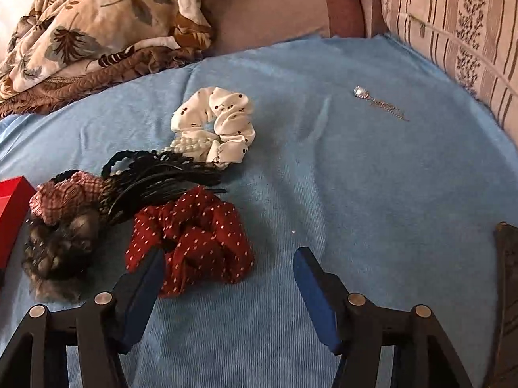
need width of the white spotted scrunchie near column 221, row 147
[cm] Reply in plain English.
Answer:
A grasp on the white spotted scrunchie near column 221, row 147 requires a jaw opening of about 8.2 centimetres.
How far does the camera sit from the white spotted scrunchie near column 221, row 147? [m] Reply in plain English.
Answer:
The white spotted scrunchie near column 221, row 147 sits 0.203 metres from the camera.
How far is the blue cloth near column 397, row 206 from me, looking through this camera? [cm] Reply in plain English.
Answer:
Looking through the camera, the blue cloth near column 397, row 206 is about 16.7 centimetres away.
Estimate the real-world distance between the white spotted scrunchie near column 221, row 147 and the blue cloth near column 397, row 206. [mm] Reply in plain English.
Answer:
The actual distance between the white spotted scrunchie near column 221, row 147 and the blue cloth near column 397, row 206 is close to 158 millimetres.
